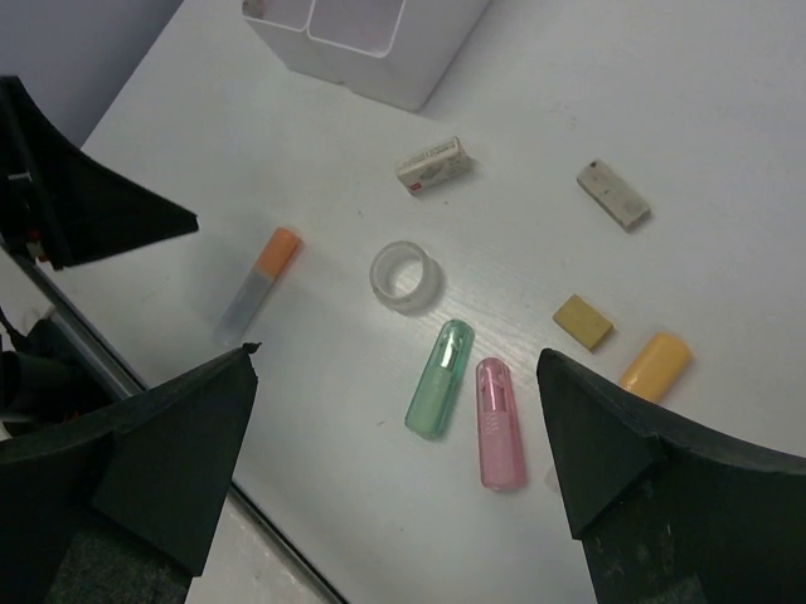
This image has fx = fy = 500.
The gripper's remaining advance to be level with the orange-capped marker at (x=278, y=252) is 9 inches.
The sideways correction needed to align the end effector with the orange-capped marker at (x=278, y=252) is 4 inches left.
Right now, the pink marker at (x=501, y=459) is 8 inches from the gripper tips.
